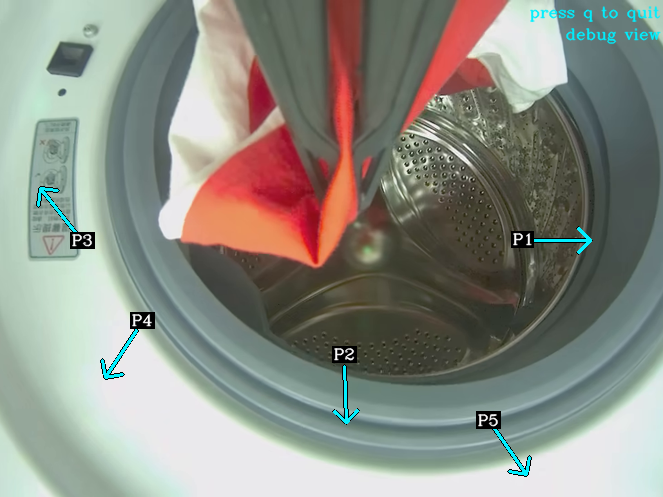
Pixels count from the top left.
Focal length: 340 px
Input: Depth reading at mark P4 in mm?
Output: It's roughly 137 millimetres from the lens.
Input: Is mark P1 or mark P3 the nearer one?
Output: Closer: mark P3
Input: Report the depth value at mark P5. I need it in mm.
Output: The depth is 123 millimetres.
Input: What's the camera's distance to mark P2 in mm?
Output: Around 134 millimetres.
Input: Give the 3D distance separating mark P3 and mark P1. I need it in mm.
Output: About 320 millimetres apart.
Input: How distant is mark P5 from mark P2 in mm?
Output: I'd say 72 millimetres.
